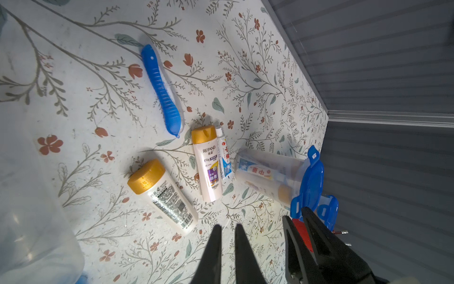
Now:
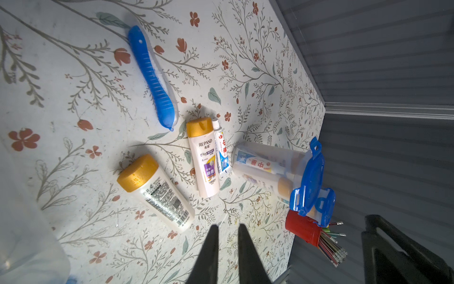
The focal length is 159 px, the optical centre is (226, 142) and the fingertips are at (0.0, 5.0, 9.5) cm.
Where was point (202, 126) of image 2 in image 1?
[206, 133]
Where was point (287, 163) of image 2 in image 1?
[287, 171]
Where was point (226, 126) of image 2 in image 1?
[229, 134]
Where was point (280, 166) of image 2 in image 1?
[280, 173]
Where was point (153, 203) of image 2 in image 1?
[159, 205]
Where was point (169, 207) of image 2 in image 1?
[174, 210]
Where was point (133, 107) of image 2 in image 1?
[144, 115]
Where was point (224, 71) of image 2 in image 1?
[227, 82]
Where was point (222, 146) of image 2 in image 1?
[225, 152]
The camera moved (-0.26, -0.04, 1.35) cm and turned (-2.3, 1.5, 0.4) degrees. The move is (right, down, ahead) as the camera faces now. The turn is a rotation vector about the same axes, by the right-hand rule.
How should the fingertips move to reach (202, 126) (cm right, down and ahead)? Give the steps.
Match in image 1: (206, 133)
Lens distortion: small
With the camera's turn undone = (206, 133) rotated by (2.3, -1.5, -0.4) degrees = (202, 127)
Shift in y = 127 − 126 = 1 px, too small to triangulate
Depth by eye ≈ 22.5 cm
Right of the camera ≈ -3.3 cm
Down from the camera ≈ -2.1 cm
Offset = (right, down, depth) − fingertips = (-3.3, -2.1, 22.5) − (0.0, 5.0, 9.5) = (-3.3, -7.1, 13.0) cm
Would the fingertips close on that exact spot? no
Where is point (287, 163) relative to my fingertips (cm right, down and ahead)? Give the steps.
Match in image 1: (287, 171)
Lens distortion: small
With the camera's turn undone = (287, 171) rotated by (2.3, -1.5, -0.4) degrees = (282, 164)
Shift in x = 282 − 287 = -5 px, too small to triangulate
Depth by eye ≈ 24.1 cm
Right of the camera = (x − centre x) × depth ÷ focal length = (287 − 226) × 24.1 ÷ 159 = 9.2 cm
Down from the camera = (y − centre y) × depth ÷ focal length = (163 − 142) × 24.1 ÷ 159 = 3.2 cm
Offset = (right, down, depth) − fingertips = (9.2, 3.2, 24.1) − (0.0, 5.0, 9.5) = (9.2, -1.8, 14.6) cm
Would the fingertips close on that exact spot? no
